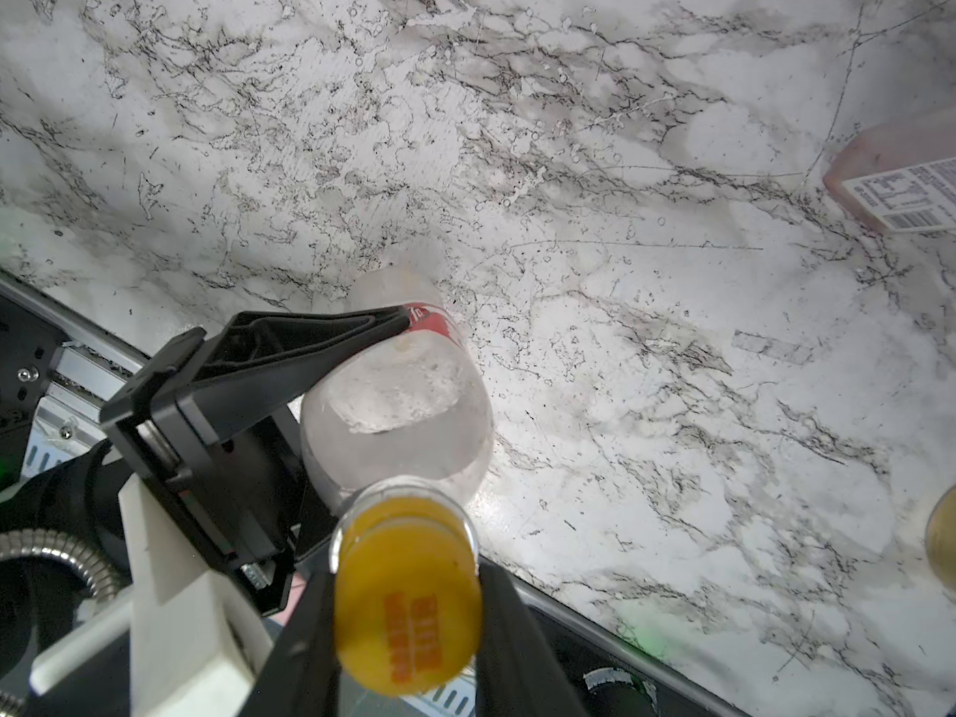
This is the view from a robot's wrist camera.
Suppose someone insists the bottle located at 937,189 is not closer to the camera than the orange-yellow cap located at 405,576. Are they wrong or right?
(1) wrong (2) right
Answer: (2)
Sweeping a sheet leftward across the whole view, which ends up covered first: the bottle located at 937,189 or the orange-yellow cap located at 405,576?
(1) the bottle (2) the orange-yellow cap
Answer: (1)
Subtracting the camera distance of the bottle located at 937,189 from that of the orange-yellow cap located at 405,576, is the result positive or negative?
(1) negative (2) positive
Answer: (1)
If image x increased to the left instead, would the x of the orange-yellow cap located at 405,576 minus the x of the bottle located at 937,189 be positive or negative?
(1) positive (2) negative
Answer: (1)
